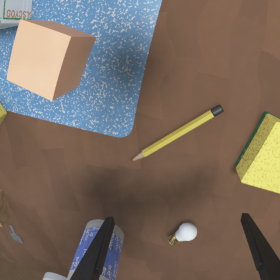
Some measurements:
1. Please determine how far apart the spot at pixel (248, 154) and the bulb at (183, 233) are. Spell it out.
Thirteen centimetres.
2. Please tell me the depth of the cube at (48, 58) as seen from the camera. Spell it out.
Thirteen centimetres.
3. Please tell me the depth of the pencil at (180, 131) as seen from the camera. Spell it out.
Nineteen centimetres.
4. In terms of depth, which comes first from the camera: the spot at pixel (248, 154) or the key at (15, 235)?
The spot at pixel (248, 154).
5. Is the gap between the camera and the bottle at (111, 254) smaller than 10 centimetres? Yes or no?
No.
6. Which object lies further away from the lens, the spot at pixel (170, 2) or the spot at pixel (86, 179)?
The spot at pixel (86, 179).
7. Is the separation between the bulb at (183, 233) and the camera under 10 centimetres? Yes or no?
No.
